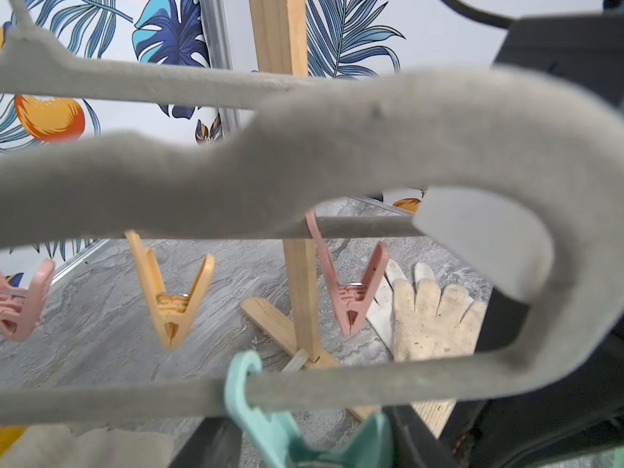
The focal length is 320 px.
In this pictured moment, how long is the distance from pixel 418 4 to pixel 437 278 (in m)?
0.377

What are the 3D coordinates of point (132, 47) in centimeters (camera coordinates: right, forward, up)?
(-28.3, 50.3, 27.5)

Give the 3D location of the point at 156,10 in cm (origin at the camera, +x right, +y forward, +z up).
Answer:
(-25.3, 51.7, 34.0)

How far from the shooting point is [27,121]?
0.414 metres

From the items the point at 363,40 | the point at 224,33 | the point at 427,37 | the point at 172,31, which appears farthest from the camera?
the point at 224,33

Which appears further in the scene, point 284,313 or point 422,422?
point 284,313

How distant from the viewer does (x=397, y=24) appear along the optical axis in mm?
487

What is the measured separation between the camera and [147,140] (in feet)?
0.161

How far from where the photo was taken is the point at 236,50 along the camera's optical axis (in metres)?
0.636

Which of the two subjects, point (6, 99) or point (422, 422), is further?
point (6, 99)

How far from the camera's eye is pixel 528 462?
0.408 feet

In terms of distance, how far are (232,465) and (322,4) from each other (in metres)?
0.594

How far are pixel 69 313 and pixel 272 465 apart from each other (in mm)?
477

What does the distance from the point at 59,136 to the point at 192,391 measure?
52.7 centimetres

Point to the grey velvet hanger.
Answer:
(357, 123)

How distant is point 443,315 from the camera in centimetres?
43.0

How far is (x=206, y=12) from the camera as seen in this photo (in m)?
0.592

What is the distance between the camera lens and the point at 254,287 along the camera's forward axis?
18.40 inches
